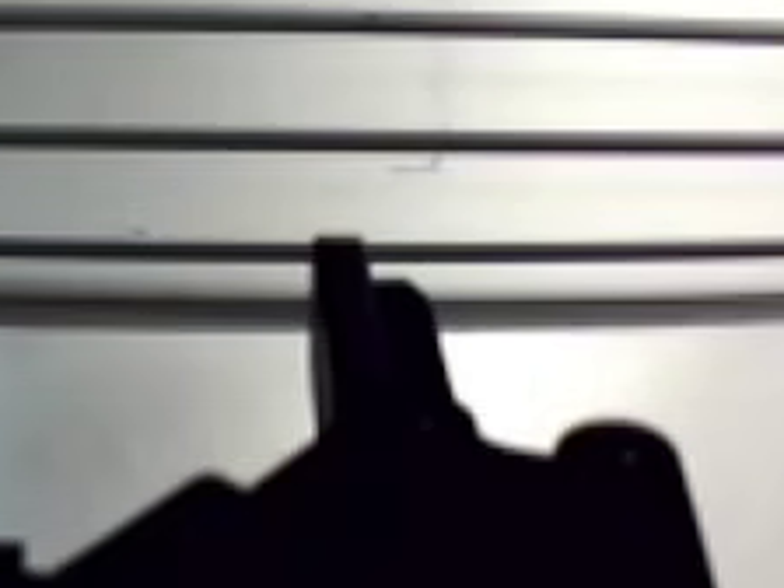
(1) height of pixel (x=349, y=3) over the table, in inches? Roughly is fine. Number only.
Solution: 0
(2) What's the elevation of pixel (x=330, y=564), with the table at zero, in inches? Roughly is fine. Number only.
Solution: 17
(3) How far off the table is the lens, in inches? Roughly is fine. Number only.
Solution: 20
